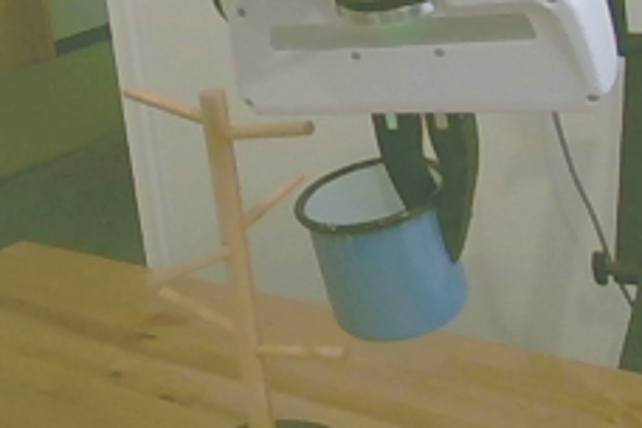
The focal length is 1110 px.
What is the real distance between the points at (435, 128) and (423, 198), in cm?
4.7
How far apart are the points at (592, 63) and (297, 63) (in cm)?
15.4
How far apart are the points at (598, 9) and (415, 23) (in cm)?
8.7
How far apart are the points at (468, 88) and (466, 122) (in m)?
0.026
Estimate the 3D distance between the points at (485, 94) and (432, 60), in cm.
3.1
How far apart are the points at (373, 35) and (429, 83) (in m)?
0.038
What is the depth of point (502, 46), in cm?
53.3
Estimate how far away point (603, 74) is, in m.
0.516
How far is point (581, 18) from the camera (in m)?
0.503
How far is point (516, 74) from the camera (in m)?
0.536
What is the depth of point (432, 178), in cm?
61.1
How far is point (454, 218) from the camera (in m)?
0.604
